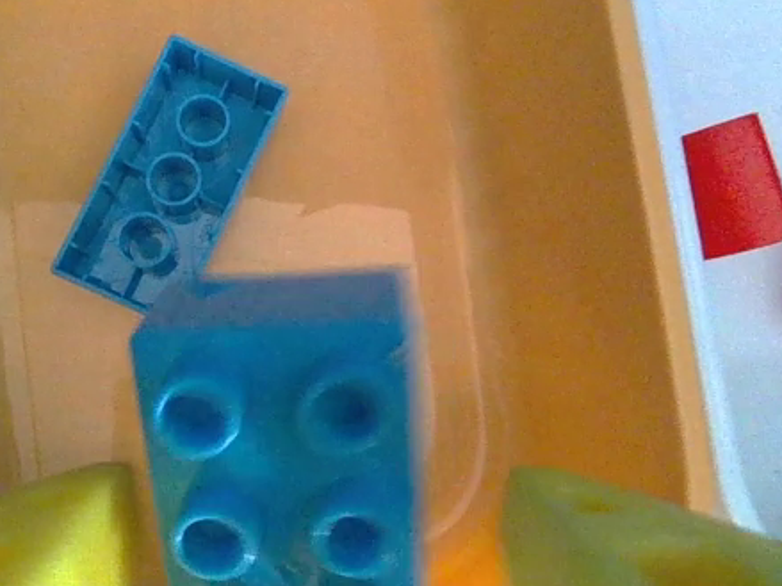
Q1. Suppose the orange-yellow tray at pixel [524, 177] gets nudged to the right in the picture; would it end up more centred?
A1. No

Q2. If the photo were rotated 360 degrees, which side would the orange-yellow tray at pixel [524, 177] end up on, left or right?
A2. Right

